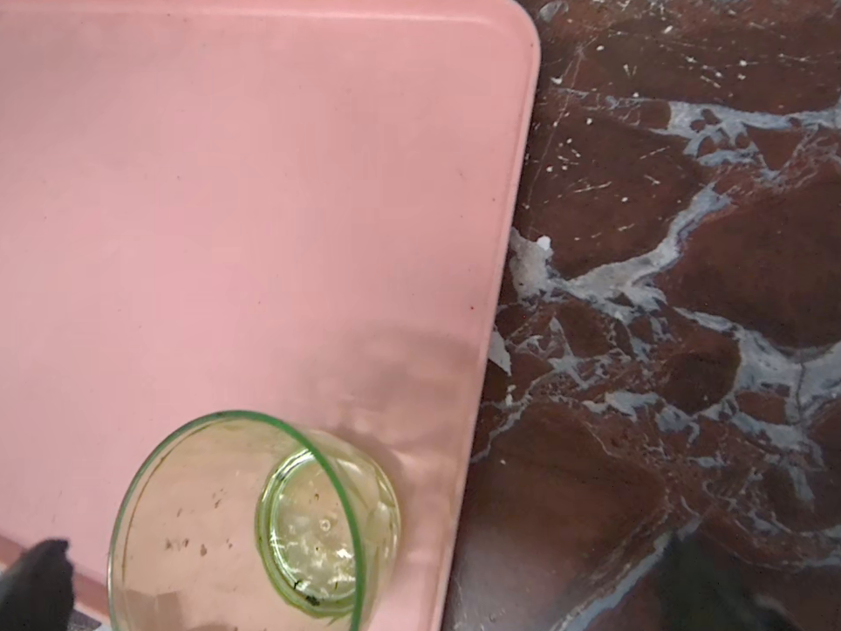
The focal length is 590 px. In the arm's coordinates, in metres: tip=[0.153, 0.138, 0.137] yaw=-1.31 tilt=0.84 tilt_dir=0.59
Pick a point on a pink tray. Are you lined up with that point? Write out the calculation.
Pink tray: at (179, 212)
Where the gripper would land, going straight down: (474, 496)
Offset right in the image ≈ -0.133 m
Offset up in the image ≈ 0.117 m
Image right, in the arm's axes = (cos(yaw), sin(yaw)) = (cos(-1.31), sin(-1.31)) = (0.258, -0.966)
Image up, in the arm's axes = (-sin(yaw), cos(yaw)) = (0.966, 0.258)
Move = offset right * image right + offset up * image up = -0.133 * (0.258, -0.966) + 0.117 * (0.966, 0.258) = (0.079, 0.159) m
Target = tip + move = (0.153, 0.138) + (0.079, 0.159) = (0.232, 0.297) m
Length of the move = sqrt(0.079^2 + 0.159^2) = 0.178 m
Lined up (within 0.02 m)? 0.178 >= 0.02, so no
